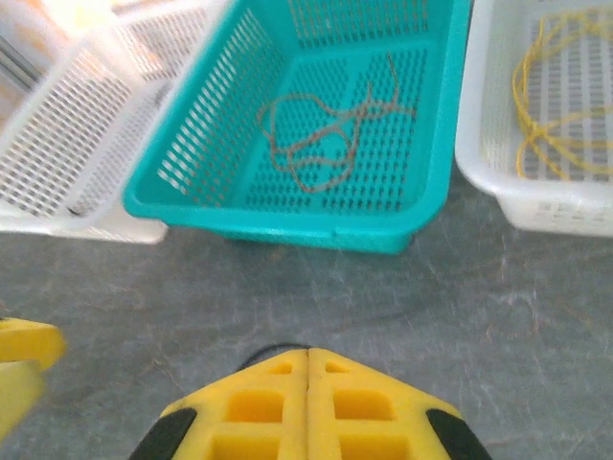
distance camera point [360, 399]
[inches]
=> Looks like 2.8 inches.
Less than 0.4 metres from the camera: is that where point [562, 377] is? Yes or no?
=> yes
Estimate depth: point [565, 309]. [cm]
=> It's roughly 25.8 centimetres from the lens.
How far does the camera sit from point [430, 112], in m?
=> It's about 0.378 metres away.
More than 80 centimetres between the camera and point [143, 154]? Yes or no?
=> no
